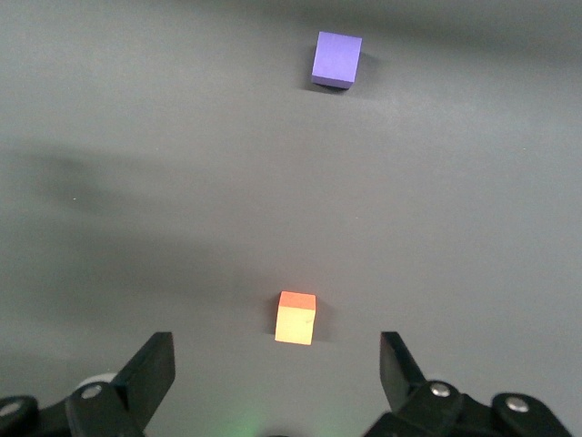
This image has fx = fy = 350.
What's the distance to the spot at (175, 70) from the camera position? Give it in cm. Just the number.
56.5
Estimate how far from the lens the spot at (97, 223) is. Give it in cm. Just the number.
62.2
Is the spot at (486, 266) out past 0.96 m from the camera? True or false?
false
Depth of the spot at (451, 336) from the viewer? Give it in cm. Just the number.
63.2
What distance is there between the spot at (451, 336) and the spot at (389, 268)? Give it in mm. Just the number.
174
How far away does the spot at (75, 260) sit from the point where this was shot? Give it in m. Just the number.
0.637
